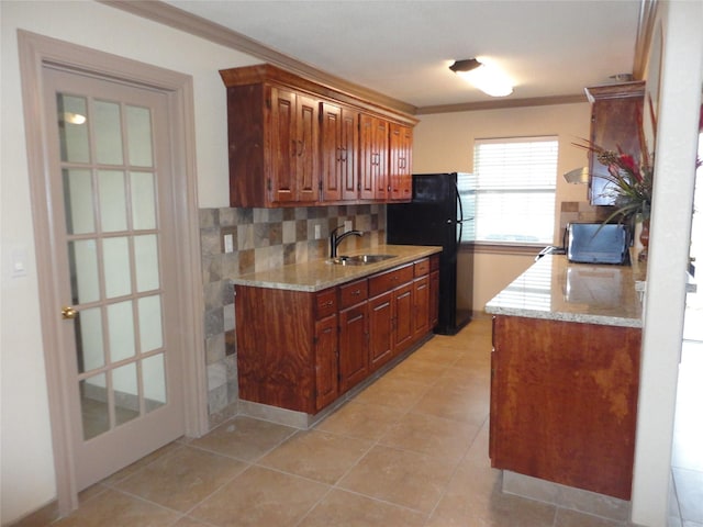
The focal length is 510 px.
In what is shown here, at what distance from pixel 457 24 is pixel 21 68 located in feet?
7.40

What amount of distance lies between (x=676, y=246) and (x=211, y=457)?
253 centimetres

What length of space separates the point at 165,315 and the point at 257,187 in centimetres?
94

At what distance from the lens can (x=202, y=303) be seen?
305 centimetres

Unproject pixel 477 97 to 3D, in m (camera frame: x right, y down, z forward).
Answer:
(1.30, -1.72, 5.25)

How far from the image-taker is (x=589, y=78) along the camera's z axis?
14.4 feet

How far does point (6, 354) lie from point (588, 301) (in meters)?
2.62

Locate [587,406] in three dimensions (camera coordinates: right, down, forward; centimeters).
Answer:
(107, 65, 229)

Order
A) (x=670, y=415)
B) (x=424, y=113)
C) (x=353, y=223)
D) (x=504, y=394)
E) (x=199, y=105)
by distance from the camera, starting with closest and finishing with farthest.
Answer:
(x=670, y=415) → (x=504, y=394) → (x=199, y=105) → (x=353, y=223) → (x=424, y=113)

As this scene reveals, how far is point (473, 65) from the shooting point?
3752mm

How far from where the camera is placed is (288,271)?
11.7ft

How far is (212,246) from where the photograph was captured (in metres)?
3.10

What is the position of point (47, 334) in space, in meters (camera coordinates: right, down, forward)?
(-1.34, 0.31, 2.23)

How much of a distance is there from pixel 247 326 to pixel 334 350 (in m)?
0.59

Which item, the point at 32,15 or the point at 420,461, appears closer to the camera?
the point at 32,15

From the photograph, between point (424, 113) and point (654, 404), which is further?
point (424, 113)

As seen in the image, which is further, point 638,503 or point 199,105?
point 199,105

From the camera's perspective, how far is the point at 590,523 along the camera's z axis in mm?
2266

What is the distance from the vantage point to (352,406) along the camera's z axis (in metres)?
3.54

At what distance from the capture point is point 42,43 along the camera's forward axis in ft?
6.98

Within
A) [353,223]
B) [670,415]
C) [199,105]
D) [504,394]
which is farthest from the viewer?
[353,223]

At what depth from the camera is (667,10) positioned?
1.97m

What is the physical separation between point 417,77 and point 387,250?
161 centimetres
